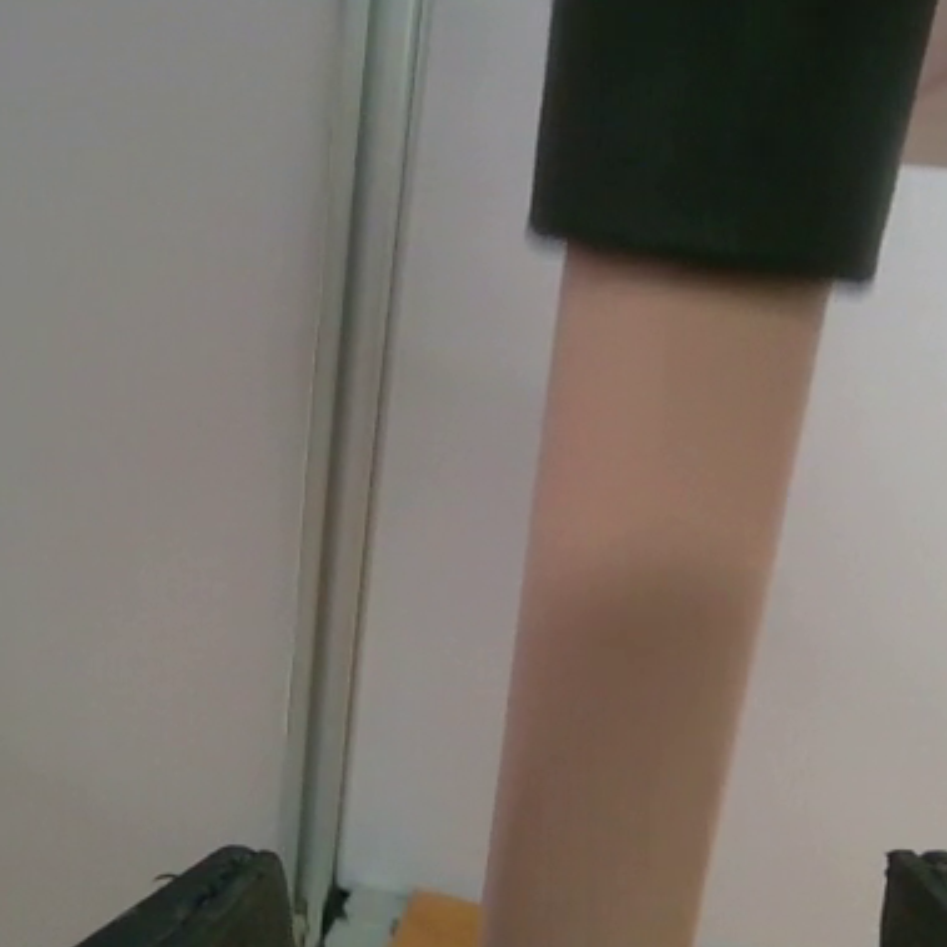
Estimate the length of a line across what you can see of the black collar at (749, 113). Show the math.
Actual size ≈ 2.3 cm
Edge pixels: (542, 91), (905, 130)
Size in the image = sqrt((905 - 542)^2 + (130 - 91)^2) = 365 px
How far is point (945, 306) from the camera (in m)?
0.438
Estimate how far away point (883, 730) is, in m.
0.511
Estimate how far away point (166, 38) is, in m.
0.302
